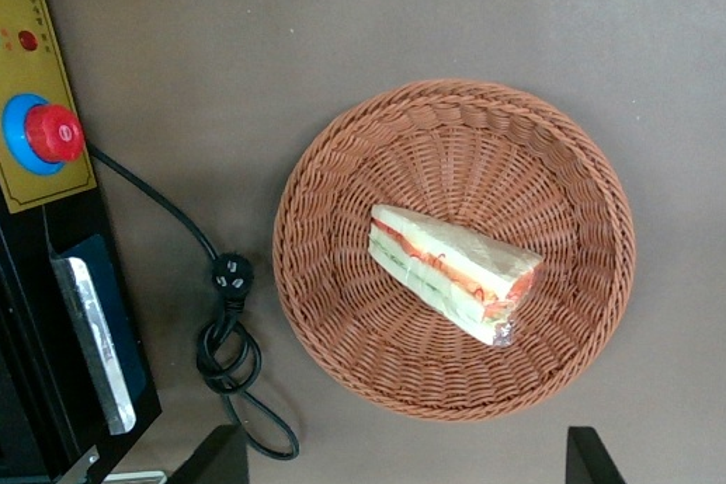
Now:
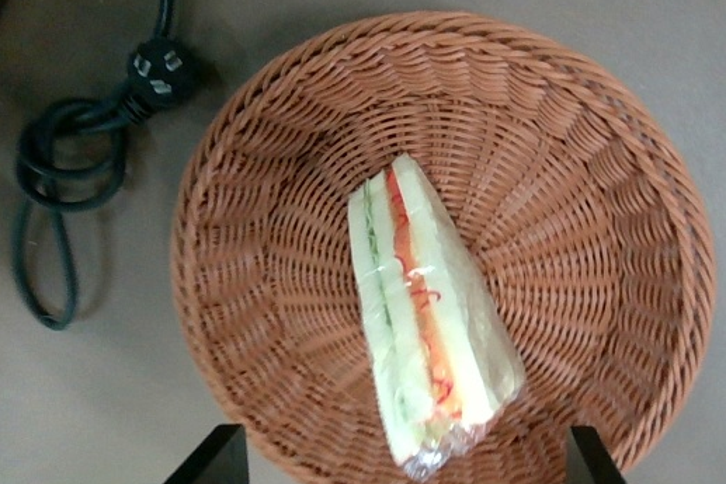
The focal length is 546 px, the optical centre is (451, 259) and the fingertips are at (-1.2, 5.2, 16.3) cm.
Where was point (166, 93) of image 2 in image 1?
[242, 284]
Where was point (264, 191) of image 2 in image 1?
[327, 287]
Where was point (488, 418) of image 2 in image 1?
[510, 288]
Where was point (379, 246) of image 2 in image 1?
[400, 259]
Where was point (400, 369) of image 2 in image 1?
[455, 303]
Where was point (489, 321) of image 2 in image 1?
[487, 246]
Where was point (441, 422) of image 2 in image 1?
[494, 309]
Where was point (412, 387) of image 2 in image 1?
[466, 304]
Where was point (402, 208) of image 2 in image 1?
[394, 231]
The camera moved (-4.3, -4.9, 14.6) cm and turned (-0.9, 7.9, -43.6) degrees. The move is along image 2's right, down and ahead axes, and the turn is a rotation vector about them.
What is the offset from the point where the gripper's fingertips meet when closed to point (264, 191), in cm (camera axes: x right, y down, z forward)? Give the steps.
In image 1: (327, 287)
Lens distortion: small
Corrected for the turn = (327, 287) rotated by (0.9, -7.9, 43.6) degrees = (271, 155)
Parallax in y = 155 − 191 = -36 px
Pixels from centre = 155 − 259 = -104 px
Depth = (focal length × move down − pixels from centre × move ahead) / parallax = (546 × (-4.9) − (-104) × 14.6) / (-36) = (-2675.4 − (-1518.4)) / (-36) = -1157 / (-36) = 32.1 cm
Right of the camera = (x − centre x) × depth / focal length = (264 − 451) × 32.1 / 546 = -11.0 cm
Down from the camera = (y − centre y) × depth / focal length = (191 − 259) × 32.1 / 546 = -4.0 cm
Offset = (right, down, depth) − fingertips = (-11.0, -4.0, 32.1) − (-1.2, 5.2, 16.3) = (-9.8, -9.2, 15.8) cm
Between the fingers? no
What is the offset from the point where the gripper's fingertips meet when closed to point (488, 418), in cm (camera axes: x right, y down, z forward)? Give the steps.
In image 1: (510, 288)
Lens distortion: small
Corrected for the turn = (510, 288) rotated by (0.9, -7.9, 43.6) degrees = (408, 285)
Parallax in y = 285 − 418 = -133 px
Pixels from centre = 285 − 259 = 26 px
Depth = (focal length × move down − pixels from centre × move ahead) / parallax = (546 × (-4.9) − 26 × 14.6) / (-133) = (-2675.4 − 379.6) / (-133) = -3055 / (-133) = 23.0 cm
Right of the camera = (x − centre x) × depth / focal length = (488 − 451) × 23.0 / 546 = 1.6 cm
Down from the camera = (y − centre y) × depth / focal length = (418 − 259) × 23.0 / 546 = 6.7 cm
Offset = (right, down, depth) − fingertips = (1.6, 6.7, 23.0) − (-1.2, 5.2, 16.3) = (2.8, 1.5, 6.7) cm
Between the fingers? no
